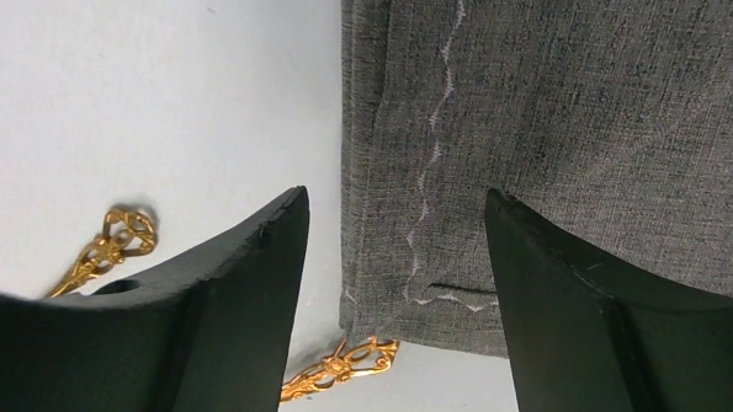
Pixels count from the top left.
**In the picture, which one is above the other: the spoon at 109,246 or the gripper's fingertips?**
The gripper's fingertips

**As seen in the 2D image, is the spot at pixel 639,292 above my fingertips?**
No

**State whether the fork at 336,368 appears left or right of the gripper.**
Left

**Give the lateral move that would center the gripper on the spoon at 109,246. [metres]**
0.130 m left

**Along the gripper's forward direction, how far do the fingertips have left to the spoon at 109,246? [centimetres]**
Around 1.6 cm

